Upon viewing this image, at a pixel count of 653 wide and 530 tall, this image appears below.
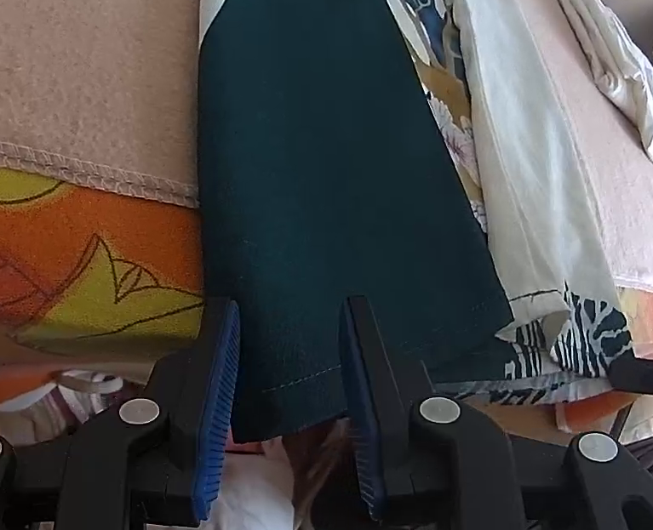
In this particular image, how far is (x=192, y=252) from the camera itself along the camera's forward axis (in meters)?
0.140

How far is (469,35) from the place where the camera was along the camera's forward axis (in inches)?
10.54

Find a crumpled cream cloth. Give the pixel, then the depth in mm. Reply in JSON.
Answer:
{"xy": [624, 54], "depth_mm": 443}

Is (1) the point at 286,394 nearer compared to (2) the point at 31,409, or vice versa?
(1) the point at 286,394

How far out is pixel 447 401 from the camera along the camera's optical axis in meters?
0.084

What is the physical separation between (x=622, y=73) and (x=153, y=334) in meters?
0.511

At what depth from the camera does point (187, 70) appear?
0.511 ft

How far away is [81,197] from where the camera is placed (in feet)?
0.408

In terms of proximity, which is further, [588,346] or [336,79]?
[588,346]

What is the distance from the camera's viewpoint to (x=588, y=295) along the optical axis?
252mm

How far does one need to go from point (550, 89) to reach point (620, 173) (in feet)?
0.468

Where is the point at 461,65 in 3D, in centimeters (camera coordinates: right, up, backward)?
(7.6, 10.7, -26.3)

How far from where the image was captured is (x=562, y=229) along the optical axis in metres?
0.264

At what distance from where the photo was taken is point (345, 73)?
0.192m

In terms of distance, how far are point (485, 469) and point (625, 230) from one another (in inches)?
14.21

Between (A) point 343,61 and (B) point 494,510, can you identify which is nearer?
(B) point 494,510

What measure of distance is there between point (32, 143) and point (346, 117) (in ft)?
0.360

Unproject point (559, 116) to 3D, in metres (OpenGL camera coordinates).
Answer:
(0.153, 0.090, -0.305)
